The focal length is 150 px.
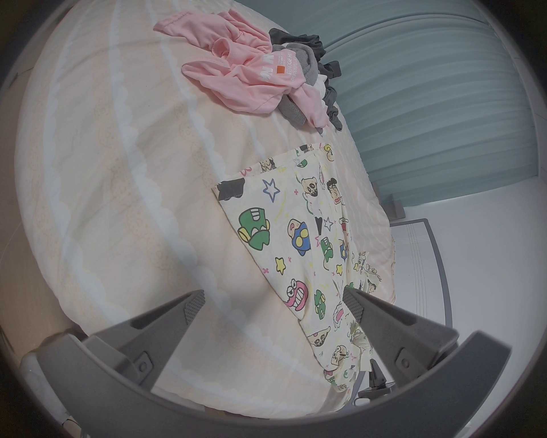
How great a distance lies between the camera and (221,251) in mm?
137

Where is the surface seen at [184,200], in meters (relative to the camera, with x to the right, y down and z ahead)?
(-0.077, -0.017, 0.119)

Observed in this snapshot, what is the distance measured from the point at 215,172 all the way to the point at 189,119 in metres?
0.07

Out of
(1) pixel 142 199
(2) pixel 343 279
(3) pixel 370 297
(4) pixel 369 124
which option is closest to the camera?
(3) pixel 370 297

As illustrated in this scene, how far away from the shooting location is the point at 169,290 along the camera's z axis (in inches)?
3.76

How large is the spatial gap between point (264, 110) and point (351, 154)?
27.43 inches

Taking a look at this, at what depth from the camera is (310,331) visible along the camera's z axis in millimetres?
202

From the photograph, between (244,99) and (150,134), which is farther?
(244,99)

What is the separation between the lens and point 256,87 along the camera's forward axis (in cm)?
18.2

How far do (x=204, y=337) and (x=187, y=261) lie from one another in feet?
0.24

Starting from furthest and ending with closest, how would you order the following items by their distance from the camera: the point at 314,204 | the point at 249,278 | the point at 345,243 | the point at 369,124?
the point at 369,124 → the point at 345,243 → the point at 314,204 → the point at 249,278

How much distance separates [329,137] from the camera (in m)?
0.47

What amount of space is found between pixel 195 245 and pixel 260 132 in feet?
0.61

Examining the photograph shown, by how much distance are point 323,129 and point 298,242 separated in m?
0.40

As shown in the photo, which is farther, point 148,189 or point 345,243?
point 345,243

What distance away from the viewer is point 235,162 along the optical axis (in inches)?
6.52

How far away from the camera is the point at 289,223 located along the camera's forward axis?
0.650 ft

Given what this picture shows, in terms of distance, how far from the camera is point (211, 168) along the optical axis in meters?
0.14

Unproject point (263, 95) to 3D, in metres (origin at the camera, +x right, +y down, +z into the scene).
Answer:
(-0.015, -0.197, 0.193)

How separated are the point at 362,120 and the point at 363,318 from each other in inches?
61.98

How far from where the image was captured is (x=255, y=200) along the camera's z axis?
16.3cm

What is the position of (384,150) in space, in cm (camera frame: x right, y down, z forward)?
(106.0, -64.8, 111.5)

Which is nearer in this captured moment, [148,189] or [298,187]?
[148,189]
